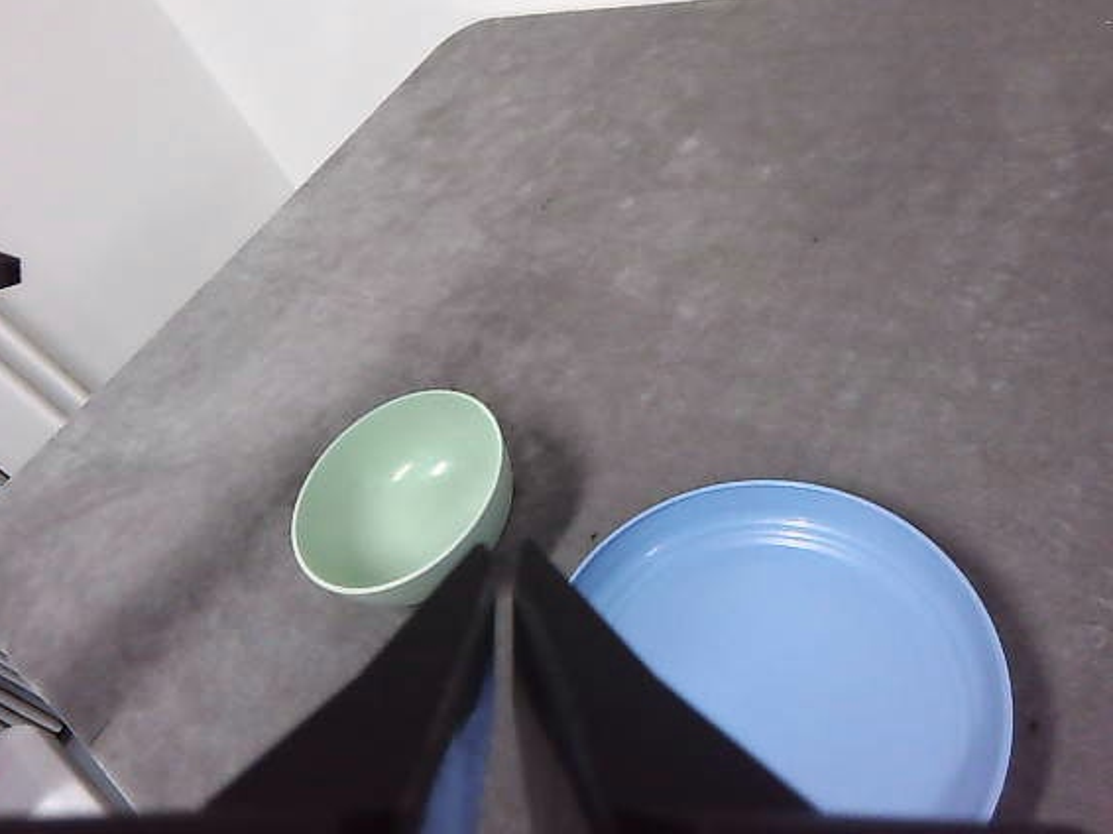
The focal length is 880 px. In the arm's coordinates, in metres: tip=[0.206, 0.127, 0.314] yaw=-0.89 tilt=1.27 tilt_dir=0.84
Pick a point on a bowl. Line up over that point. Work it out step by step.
Bowl: pixel (402, 520)
Spot straight below the gripper: below the picture
Gap right in the picture: about -0.200 m
Gap up in the picture: about 0.276 m
Picture right, in the arm's axes = (cos(yaw), sin(yaw)) = (cos(-0.89), sin(-0.89)) = (0.629, -0.777)
Picture up, in the arm's axes = (-sin(yaw), cos(yaw)) = (0.777, 0.629)
Move = gap right * picture right + gap up * picture up = -0.200 * (0.629, -0.777) + 0.276 * (0.777, 0.629) = (0.089, 0.329) m
Target = tip + move = (0.206, 0.127) + (0.089, 0.329) = (0.295, 0.456) m
Distance to move = sqrt(0.089^2 + 0.329^2) = 0.341 m
Lined up before the move (within 0.02 m)? 0.341 >= 0.02, so no
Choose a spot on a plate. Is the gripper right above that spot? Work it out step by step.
Plate: pixel (797, 659)
Spot straight below the gripper: below the picture
Gap right in the picture: about 0.004 m
Gap up in the picture: about 0.141 m
Picture right, in the arm's axes = (cos(yaw), sin(yaw)) = (cos(-0.89), sin(-0.89)) = (0.629, -0.777)
Picture up, in the arm's axes = (-sin(yaw), cos(yaw)) = (0.777, 0.629)
Move = gap right * picture right + gap up * picture up = 0.004 * (0.629, -0.777) + 0.141 * (0.777, 0.629) = (0.112, 0.086) m
Target = tip + move = (0.206, 0.127) + (0.112, 0.086) = (0.318, 0.213) m
Distance to move = sqrt(0.112^2 + 0.086^2) = 0.141 m
Lined up (within 0.02 m)? 0.141 >= 0.02, so no
